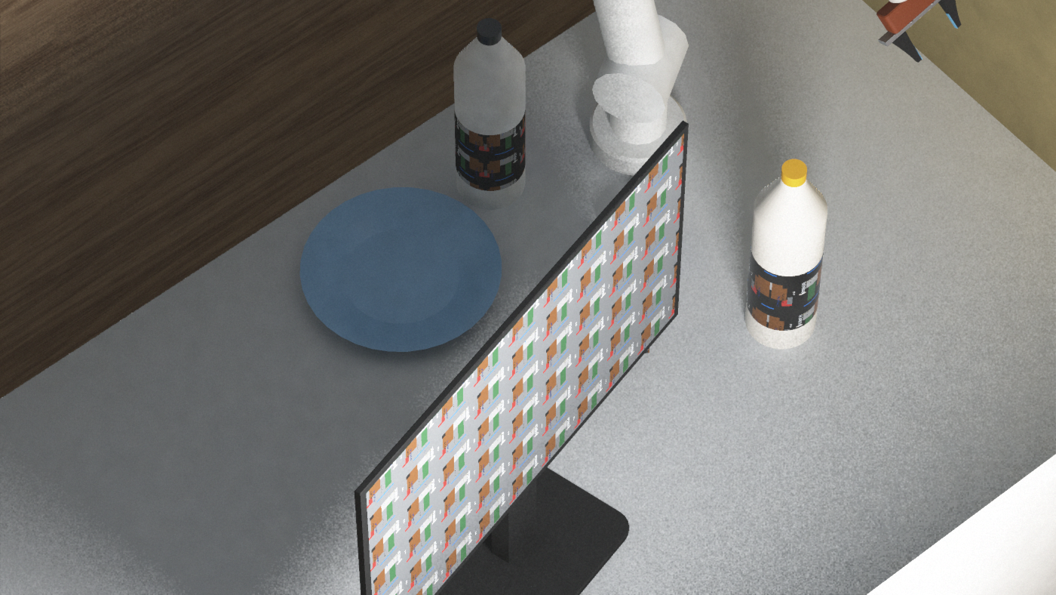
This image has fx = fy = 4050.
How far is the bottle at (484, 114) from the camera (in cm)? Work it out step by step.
Real span ≈ 8.6 cm
Opposite edges: (455, 114), (525, 114)
Apparent span = 525 - 455 = 70 px
Distance = focal length × real span / apparent span = 4050 × 8.6 / 70 = 497.6 cm
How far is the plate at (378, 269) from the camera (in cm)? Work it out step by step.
Real span ≈ 25.0 cm
Opposite edges: (300, 269), (501, 269)
Apparent span = 501 - 300 = 201 px
Distance = focal length × real span / apparent span = 4050 × 25.0 / 201 = 503.7 cm
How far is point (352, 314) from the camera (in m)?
5.015
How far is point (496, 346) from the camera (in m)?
4.375
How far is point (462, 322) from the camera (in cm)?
499.9
